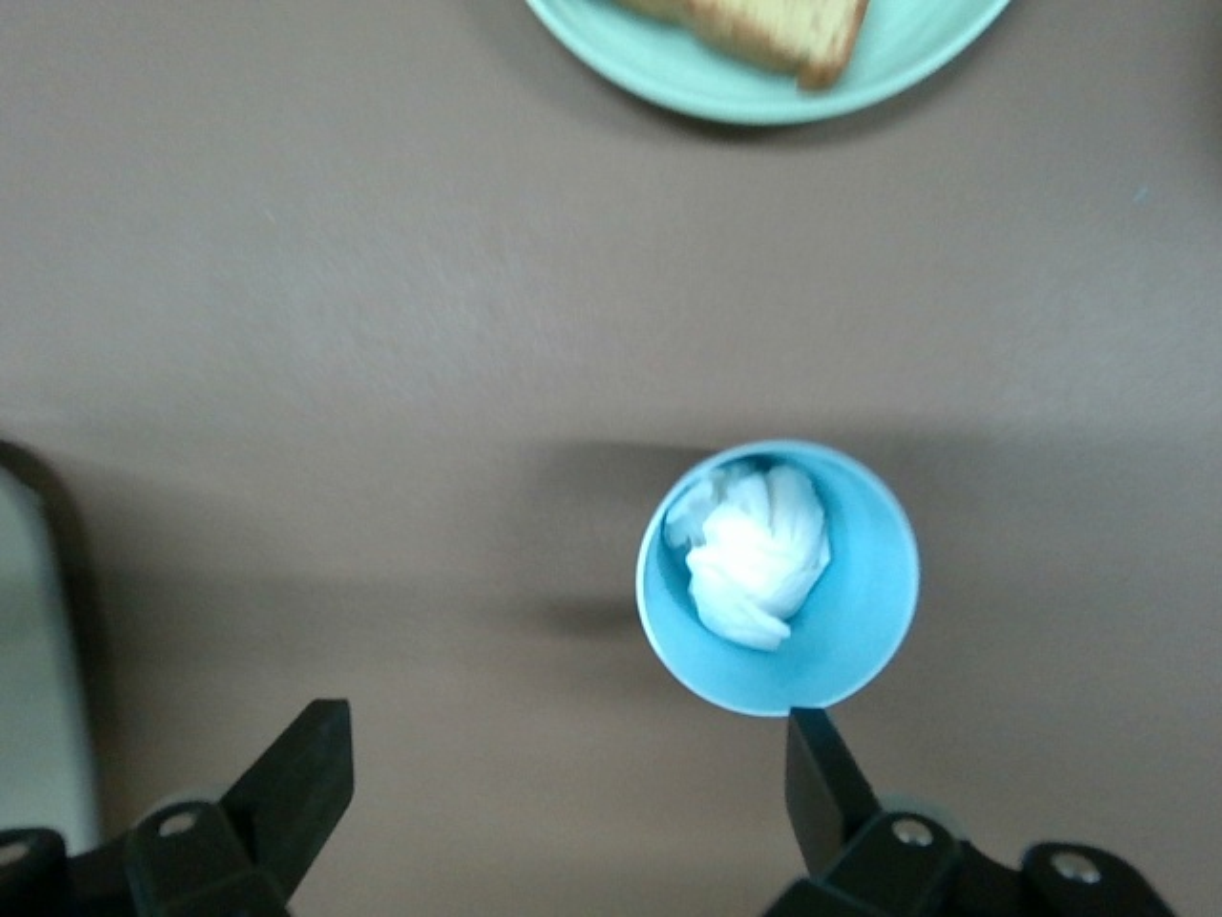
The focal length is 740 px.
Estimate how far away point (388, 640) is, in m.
0.29
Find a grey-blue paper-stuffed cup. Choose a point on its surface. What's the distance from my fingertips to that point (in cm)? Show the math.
Where the fingertips would meet: at (570, 746), depth ≈ 16.4 cm
Grey-blue paper-stuffed cup: at (850, 625), depth ≈ 23.3 cm
Ahead = object depth − fingertip depth = 23.3 − 16.4 = 6.9 cm
Right of the fingertips ≈ 8.4 cm
Down from the fingertips ≈ -1.2 cm
Total distance = √(ahead² + right² + down²) = √(6.9² + 8.4² + (-1.2)²) = 10.9 cm
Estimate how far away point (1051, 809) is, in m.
0.30
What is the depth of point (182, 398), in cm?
28.1
